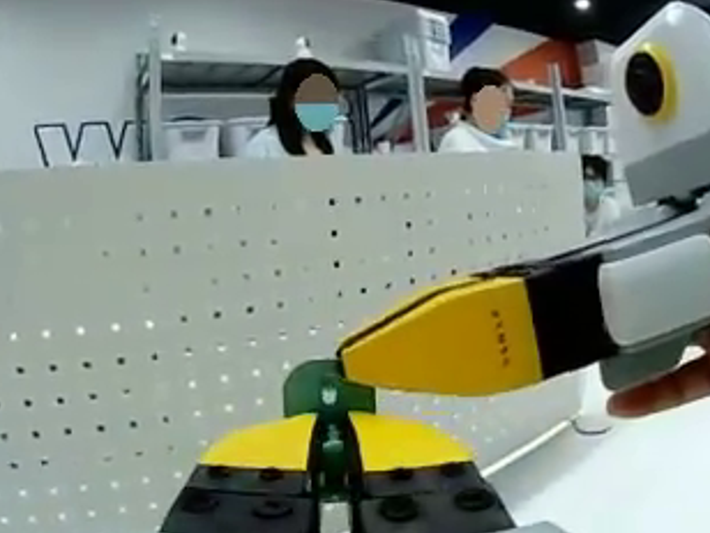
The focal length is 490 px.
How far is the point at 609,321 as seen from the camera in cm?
10.5

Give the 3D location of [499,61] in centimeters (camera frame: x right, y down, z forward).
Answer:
(132.2, -178.7, 395.1)

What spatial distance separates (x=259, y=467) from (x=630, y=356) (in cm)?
9.9

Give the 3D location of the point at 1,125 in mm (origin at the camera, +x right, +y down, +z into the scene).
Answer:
(-1907, -684, 2038)

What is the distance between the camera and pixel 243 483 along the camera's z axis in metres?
0.08

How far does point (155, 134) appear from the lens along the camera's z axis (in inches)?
76.23

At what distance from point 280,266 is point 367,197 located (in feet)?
0.32

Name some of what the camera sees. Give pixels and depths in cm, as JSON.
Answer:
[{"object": "white perforated mounting plate", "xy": [150, 314], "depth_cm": 33.0}, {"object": "small green hook assembly", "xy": [326, 393], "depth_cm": 12.7}, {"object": "white table", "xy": [658, 508], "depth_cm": 38.6}]

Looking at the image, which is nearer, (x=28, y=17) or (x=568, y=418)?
(x=568, y=418)

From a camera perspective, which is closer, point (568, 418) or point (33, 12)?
point (568, 418)

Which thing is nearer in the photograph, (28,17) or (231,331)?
(231,331)

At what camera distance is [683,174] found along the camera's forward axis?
13.6cm

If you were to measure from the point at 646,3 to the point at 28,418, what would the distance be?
546.0 cm

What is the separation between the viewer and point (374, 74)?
2.70m

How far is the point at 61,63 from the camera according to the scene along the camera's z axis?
2180 mm

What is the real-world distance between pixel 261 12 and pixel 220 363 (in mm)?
3016

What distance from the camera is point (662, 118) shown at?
13.7cm

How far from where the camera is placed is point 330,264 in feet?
1.32
